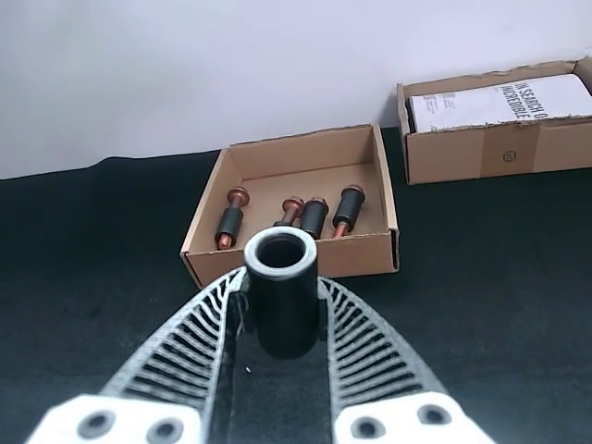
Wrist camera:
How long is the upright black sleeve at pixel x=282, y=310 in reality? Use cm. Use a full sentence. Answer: The estimated length of the upright black sleeve at pixel x=282, y=310 is 4 cm.
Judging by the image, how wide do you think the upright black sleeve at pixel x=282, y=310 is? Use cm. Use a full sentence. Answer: The real-world width of the upright black sleeve at pixel x=282, y=310 is close to 2 cm.
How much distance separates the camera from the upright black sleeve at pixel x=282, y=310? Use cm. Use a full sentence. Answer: From where the picture was taken, the upright black sleeve at pixel x=282, y=310 is about 12 cm away.
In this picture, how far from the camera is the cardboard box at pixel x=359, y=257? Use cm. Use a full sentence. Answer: The distance between the lens and the cardboard box at pixel x=359, y=257 is 29 cm.
